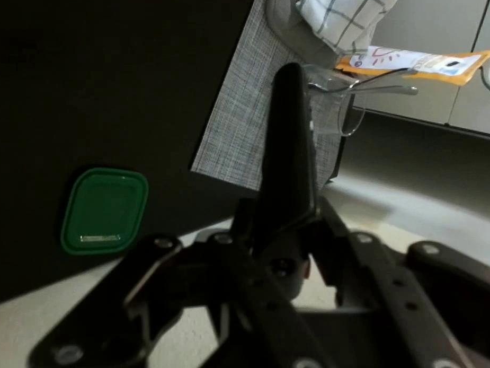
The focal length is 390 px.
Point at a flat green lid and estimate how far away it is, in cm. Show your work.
Pixel: (104, 212)
Opposite edges: (94, 254), (115, 168)
Span in pixels = √((115 − 94)² + (254 − 168)²) = 89 px
Physical span ≈ 9.3 cm
Distance from the camera = focal length × physical span / span in pixels = 390 × 9.3 / 89 = 40.8 cm
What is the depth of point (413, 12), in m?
0.732
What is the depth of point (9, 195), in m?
0.327
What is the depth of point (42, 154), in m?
0.336
